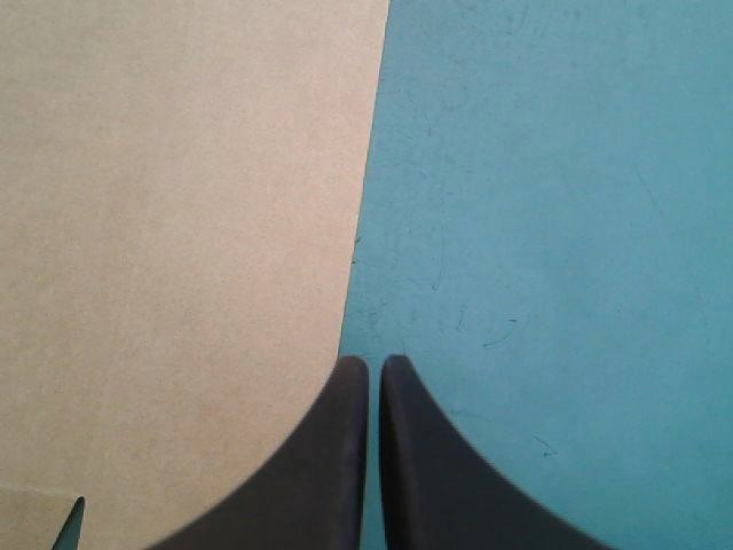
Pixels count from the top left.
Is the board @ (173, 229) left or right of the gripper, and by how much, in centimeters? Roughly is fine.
It comes to 9 centimeters to the left.
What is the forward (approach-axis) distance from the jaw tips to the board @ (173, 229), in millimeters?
157 millimeters from the fingertips.
